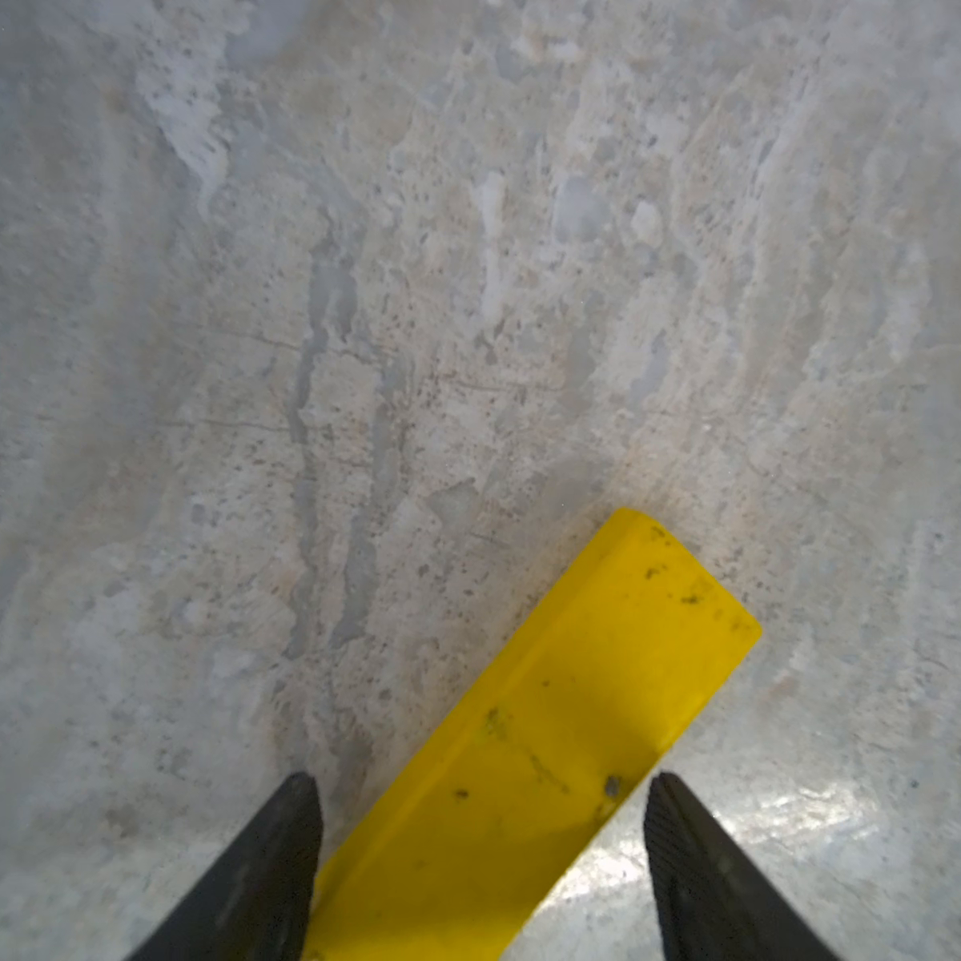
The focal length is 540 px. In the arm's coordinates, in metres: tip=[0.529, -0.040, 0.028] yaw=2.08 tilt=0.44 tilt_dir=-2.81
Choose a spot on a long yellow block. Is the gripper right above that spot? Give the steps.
Long yellow block: pixel (568, 717)
Going straight down, the gripper lands at: (488, 793)
Offset right in the picture ≈ 0.012 m
Offset up in the picture ≈ 0.016 m
Picture right, in the arm's axes = (cos(yaw), sin(yaw)) = (cos(2.08), sin(2.08)) = (-0.487, 0.873)
Picture up, in the arm's axes = (-sin(yaw), cos(yaw)) = (-0.873, -0.487)
Move = offset right · picture right + offset up · picture up = 0.012 · (-0.487, 0.873) + 0.016 · (-0.873, -0.487) = (-0.020, 0.003) m
Target = tip + move = (0.529, -0.040) + (-0.020, 0.003) = (0.509, -0.037) m
Length of the move = √((-0.020)² + 0.003²) = 0.02022 m
Lined up (within 0.02 m)? 0.02022 ≥ 0.02, so no
